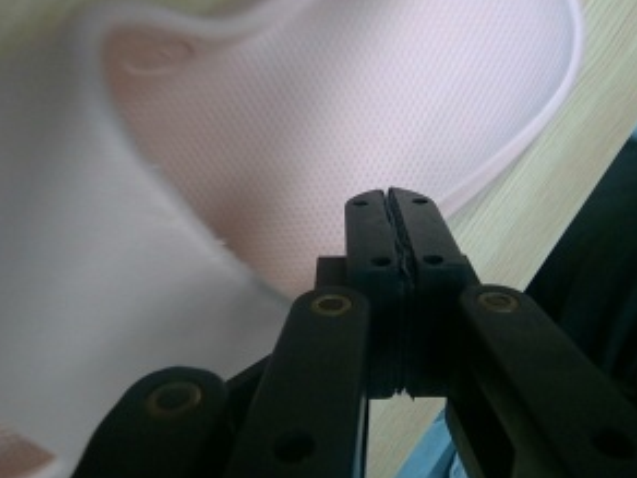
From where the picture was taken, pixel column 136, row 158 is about 0.156 meters away.
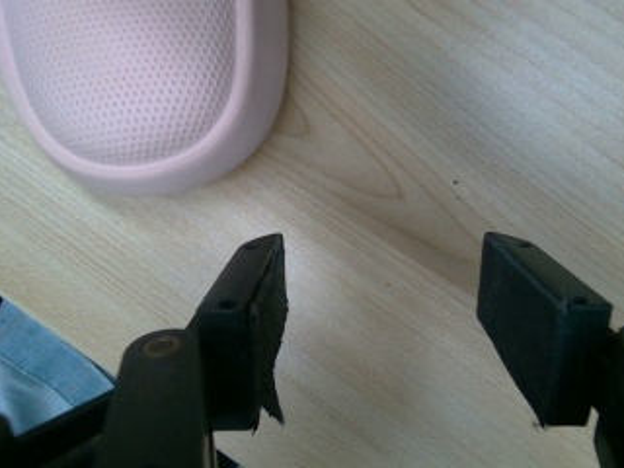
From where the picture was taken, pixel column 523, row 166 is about 0.141 meters away.
